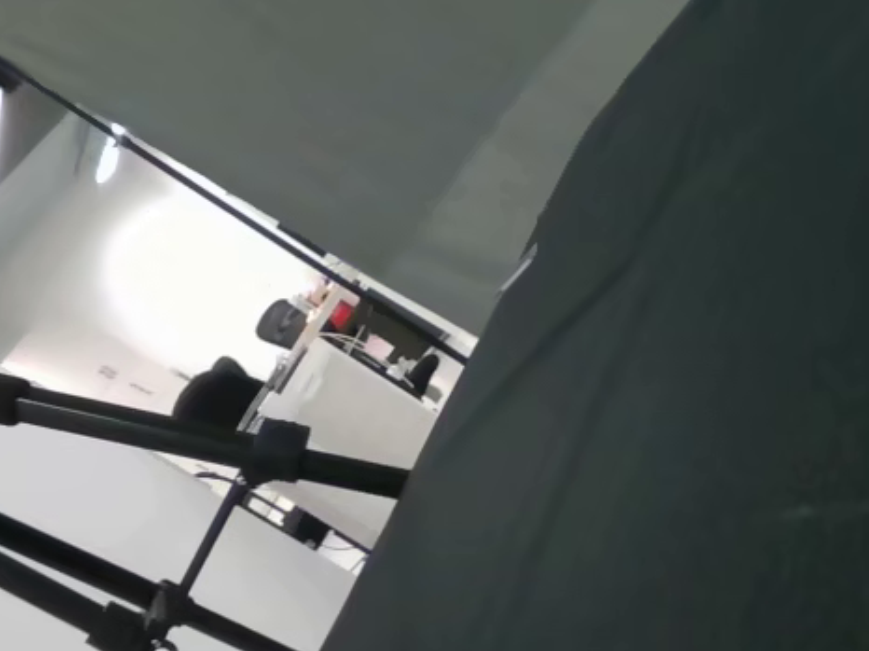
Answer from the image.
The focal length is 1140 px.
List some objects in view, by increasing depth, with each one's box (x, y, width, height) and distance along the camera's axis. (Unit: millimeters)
- white desk: [259, 339, 177, 209], 2517 mm
- black office chair: [173, 356, 92, 75], 3120 mm
- black office chair: [407, 353, 33, 44], 3234 mm
- black office chair: [255, 298, 53, 51], 5885 mm
- fluorescent ceiling light: [95, 125, 30, 60], 6760 mm

